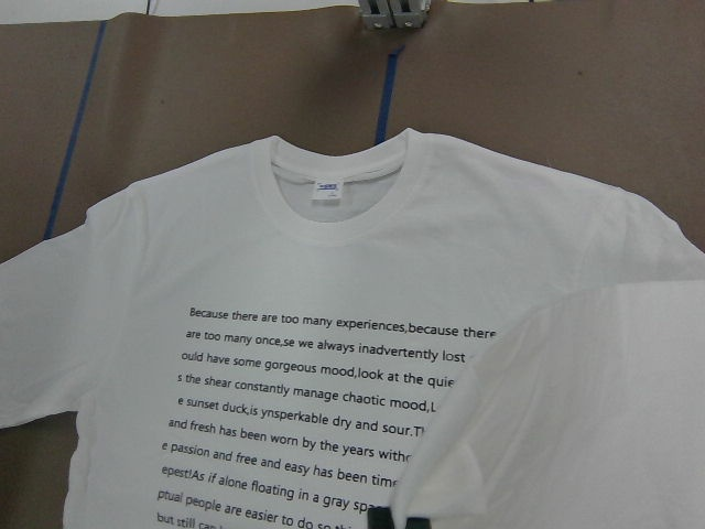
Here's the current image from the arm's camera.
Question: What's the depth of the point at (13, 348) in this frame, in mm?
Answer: 589 millimeters

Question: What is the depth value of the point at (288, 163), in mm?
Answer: 543 millimeters

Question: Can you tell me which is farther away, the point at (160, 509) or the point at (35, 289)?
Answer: the point at (35, 289)

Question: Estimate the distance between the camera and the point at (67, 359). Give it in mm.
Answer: 565 millimeters

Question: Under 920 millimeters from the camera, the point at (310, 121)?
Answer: yep

